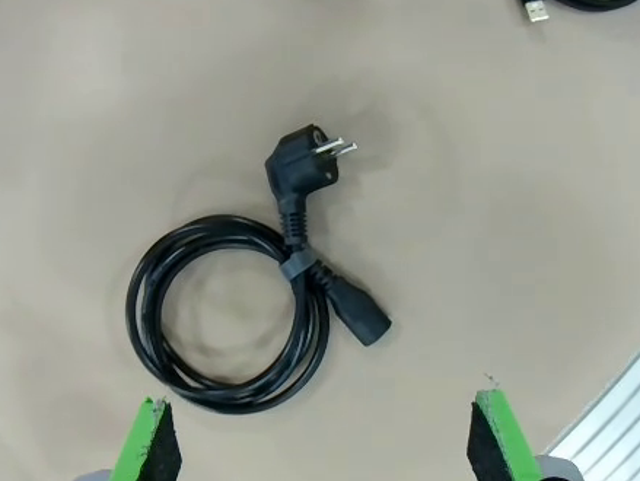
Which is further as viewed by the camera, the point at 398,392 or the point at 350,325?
the point at 398,392

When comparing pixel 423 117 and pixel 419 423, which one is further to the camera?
pixel 419 423

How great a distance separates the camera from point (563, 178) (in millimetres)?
317

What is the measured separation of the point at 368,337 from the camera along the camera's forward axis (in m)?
0.317

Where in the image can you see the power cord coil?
(232,312)

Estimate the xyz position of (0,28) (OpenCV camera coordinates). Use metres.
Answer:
(-0.239, -0.163, 0.325)

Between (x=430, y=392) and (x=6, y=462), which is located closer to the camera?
(x=430, y=392)

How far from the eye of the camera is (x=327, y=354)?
0.338m

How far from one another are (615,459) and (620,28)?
447 mm

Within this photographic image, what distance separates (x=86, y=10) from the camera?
0.321m

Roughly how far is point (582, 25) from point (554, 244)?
15.0 centimetres

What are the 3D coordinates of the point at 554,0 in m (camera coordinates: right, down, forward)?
(0.155, -0.162, 0.304)

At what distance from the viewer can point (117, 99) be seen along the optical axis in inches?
12.86

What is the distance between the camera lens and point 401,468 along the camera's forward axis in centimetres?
34.5

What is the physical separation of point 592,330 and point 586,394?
48 millimetres

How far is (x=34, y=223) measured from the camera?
339mm

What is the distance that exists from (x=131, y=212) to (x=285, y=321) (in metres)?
0.124

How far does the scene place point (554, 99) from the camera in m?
0.311
